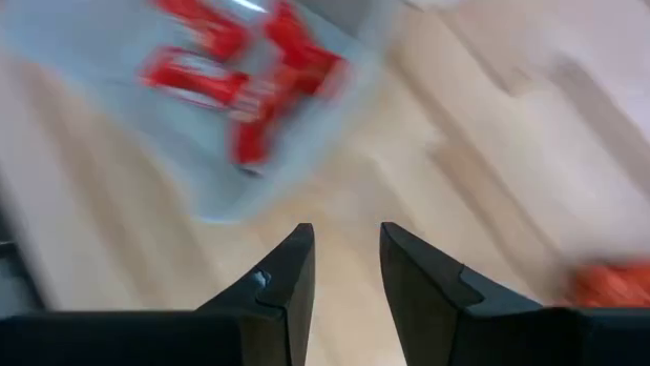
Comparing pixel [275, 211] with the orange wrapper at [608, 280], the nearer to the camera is the orange wrapper at [608, 280].
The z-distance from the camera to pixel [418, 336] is 7.9cm.
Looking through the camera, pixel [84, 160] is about 27.3cm away.
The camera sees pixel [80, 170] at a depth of 27.4cm.
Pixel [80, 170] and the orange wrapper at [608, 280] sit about 36.3cm from each other.
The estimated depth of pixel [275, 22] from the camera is 22.1cm.
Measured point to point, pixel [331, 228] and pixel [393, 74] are 10.8cm apart.
